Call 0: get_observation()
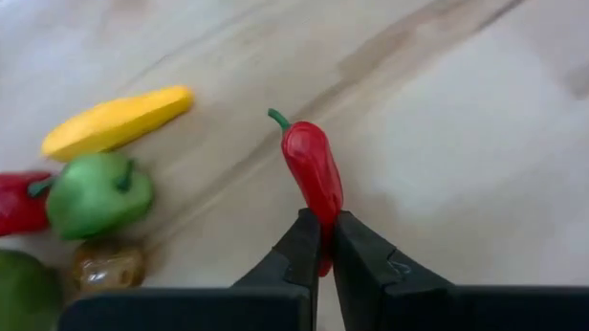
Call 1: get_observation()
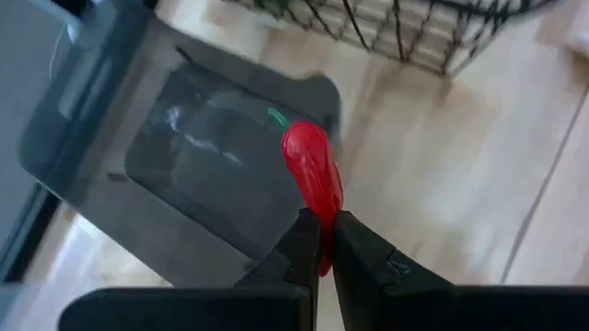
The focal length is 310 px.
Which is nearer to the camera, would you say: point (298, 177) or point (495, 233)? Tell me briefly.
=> Closer: point (298, 177)
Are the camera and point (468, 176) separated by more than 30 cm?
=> no
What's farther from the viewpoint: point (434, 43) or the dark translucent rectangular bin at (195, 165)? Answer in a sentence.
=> The farther one is the dark translucent rectangular bin at (195, 165).
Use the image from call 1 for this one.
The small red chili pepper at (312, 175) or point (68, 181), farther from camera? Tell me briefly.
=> point (68, 181)
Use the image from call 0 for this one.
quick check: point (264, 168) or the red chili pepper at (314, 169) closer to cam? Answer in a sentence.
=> The red chili pepper at (314, 169) is closest.
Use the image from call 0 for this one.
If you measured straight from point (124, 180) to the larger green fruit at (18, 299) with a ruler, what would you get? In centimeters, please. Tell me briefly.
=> About 5.4 cm.
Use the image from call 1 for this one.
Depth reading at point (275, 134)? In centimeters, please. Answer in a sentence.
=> The depth is 25.1 cm.
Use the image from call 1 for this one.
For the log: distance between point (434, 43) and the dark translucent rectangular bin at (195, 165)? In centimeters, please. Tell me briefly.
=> Around 21.4 cm, point to point.
